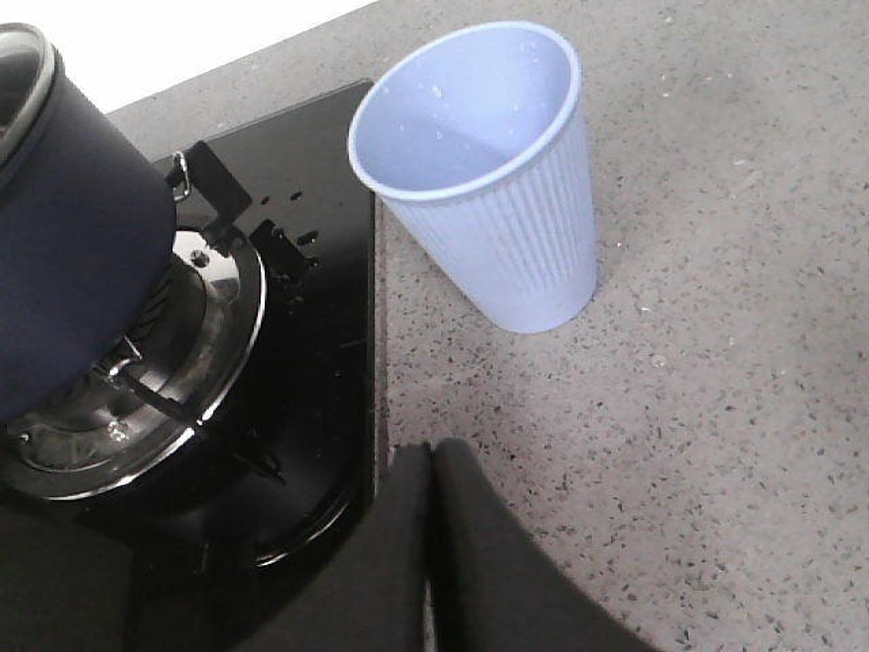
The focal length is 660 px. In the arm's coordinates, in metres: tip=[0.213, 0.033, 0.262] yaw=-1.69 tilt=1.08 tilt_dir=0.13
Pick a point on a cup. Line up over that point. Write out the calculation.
Cup: pixel (466, 139)
Spot straight below the gripper: (618, 643)
Gap right in the picture ≈ -0.014 m
Gap up in the picture ≈ 0.181 m
Picture right, in the arm's axes = (cos(yaw), sin(yaw)) = (cos(-1.69), sin(-1.69)) = (-0.119, -0.993)
Picture up, in the arm's axes = (-sin(yaw), cos(yaw)) = (0.993, -0.119)
Move = gap right × picture right + gap up × picture up = -0.014 × (-0.119, -0.993) + 0.181 × (0.993, -0.119) = (0.181, -0.008) m
Goal = tip + move = (0.213, 0.033) + (0.181, -0.008) = (0.394, 0.025) m
Distance to move = √(0.181² + (-0.008)²) = 0.181 m
Lined up already (within 0.02 m)? 0.181 ≥ 0.02, so no
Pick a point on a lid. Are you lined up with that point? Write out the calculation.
Lid: pixel (25, 50)
Spot straight below the gripper: (618, 643)
Gap right in the picture ≈ -0.180 m
Gap up in the picture ≈ 0.226 m
Picture right, in the arm's axes = (cos(yaw), sin(yaw)) = (cos(-1.69), sin(-1.69)) = (-0.119, -0.993)
Picture up, in the arm's axes = (-sin(yaw), cos(yaw)) = (0.993, -0.119)
Move = gap right × picture right + gap up × picture up = -0.180 × (-0.119, -0.993) + 0.226 × (0.993, -0.119) = (0.246, 0.152) m
Goal = tip + move = (0.213, 0.033) + (0.246, 0.152) = (0.459, 0.185) m
Distance to move = √(0.246² + 0.152²) = 0.289 m
Lined up (within 0.02 m)? 0.289 ≥ 0.02, so no
